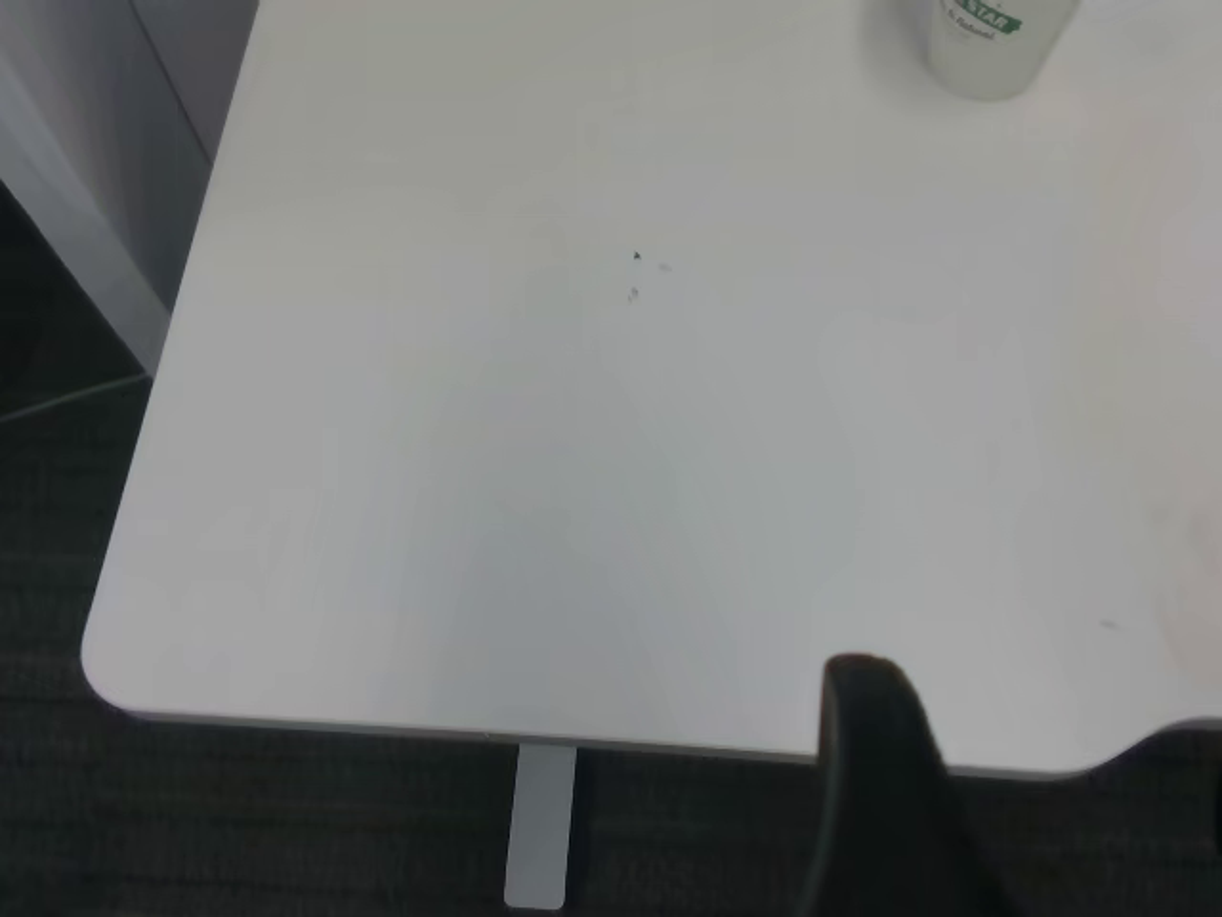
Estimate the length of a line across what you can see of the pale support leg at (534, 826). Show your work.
True size ≈ 6.5 cm
Edge pixels: (512, 824), (569, 829)
Apparent size = √((569 − 512)² + (829 − 824)²) = 57 px
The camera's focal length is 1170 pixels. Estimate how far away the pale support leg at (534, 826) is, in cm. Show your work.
Depth = focal length × true size ÷ apparent size = 1170 × 6.5 ÷ 57 = 133.4 cm
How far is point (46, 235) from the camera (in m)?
0.587
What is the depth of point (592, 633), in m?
0.492
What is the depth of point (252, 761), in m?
1.374
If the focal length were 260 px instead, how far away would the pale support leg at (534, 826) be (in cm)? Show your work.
Depth = focal length × true size ÷ apparent size = 260 × 6.5 ÷ 57 = 29.6 cm
